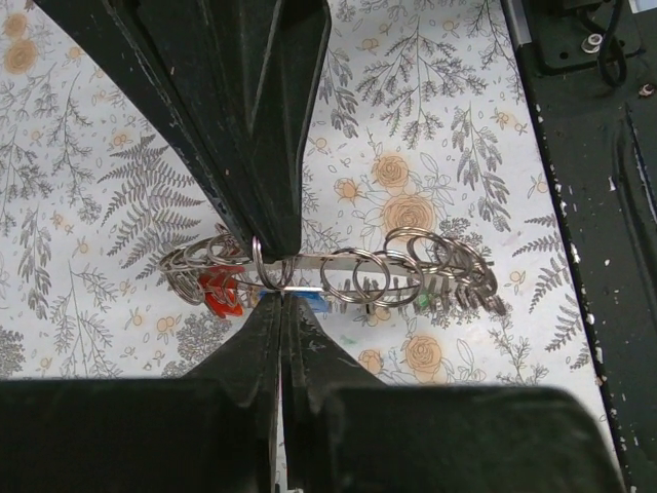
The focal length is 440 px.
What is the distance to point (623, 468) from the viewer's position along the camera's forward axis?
0.310 meters

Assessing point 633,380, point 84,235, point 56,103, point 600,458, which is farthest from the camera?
point 56,103

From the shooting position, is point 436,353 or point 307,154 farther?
point 307,154

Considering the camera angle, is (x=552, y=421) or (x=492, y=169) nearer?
(x=552, y=421)

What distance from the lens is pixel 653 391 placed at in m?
0.317

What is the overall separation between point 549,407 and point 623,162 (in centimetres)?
38.2

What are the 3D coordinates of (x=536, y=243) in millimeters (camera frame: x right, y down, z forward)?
(156, -2, 345)

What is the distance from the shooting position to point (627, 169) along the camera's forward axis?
0.346m

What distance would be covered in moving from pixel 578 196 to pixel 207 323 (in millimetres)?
307

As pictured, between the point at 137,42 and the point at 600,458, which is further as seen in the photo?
the point at 137,42

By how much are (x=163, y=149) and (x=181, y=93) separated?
0.324m

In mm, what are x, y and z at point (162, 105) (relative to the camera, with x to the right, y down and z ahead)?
(-40, -34, 103)

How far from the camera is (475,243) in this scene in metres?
0.351

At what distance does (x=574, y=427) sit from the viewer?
0.033 meters

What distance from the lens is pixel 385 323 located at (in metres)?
0.346

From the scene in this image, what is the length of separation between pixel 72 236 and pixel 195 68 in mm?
364

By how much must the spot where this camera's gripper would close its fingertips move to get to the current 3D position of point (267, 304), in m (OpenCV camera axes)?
(-0.004, -0.003, -0.021)

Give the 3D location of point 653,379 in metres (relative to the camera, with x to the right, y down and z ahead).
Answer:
(0.223, 0.092, 0.318)

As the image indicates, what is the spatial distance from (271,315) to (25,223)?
0.399 m

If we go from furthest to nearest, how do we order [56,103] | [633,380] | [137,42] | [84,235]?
1. [56,103]
2. [84,235]
3. [633,380]
4. [137,42]

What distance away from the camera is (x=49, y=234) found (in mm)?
396

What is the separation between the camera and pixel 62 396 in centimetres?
3.1

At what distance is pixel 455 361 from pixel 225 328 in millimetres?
182

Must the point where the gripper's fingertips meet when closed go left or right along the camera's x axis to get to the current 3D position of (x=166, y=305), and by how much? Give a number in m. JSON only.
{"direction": "left", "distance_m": 0.125}

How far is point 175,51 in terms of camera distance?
95 millimetres

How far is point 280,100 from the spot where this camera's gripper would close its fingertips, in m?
0.066

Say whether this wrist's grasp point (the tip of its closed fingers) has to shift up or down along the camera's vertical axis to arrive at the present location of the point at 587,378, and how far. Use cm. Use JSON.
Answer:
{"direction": "down", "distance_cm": 7.3}
